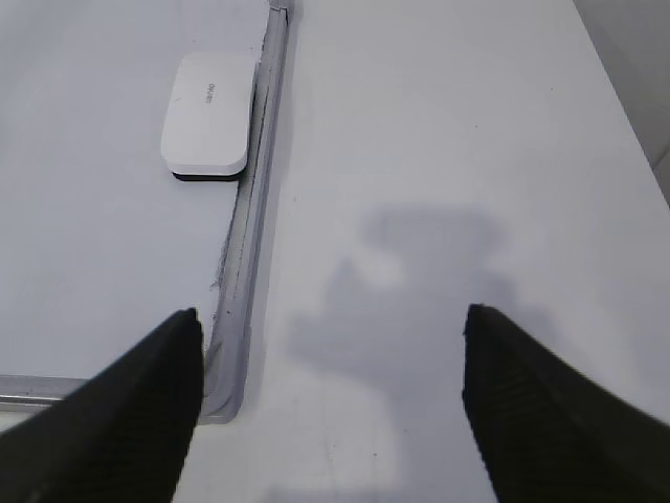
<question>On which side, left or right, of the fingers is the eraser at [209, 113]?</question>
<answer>Left</answer>
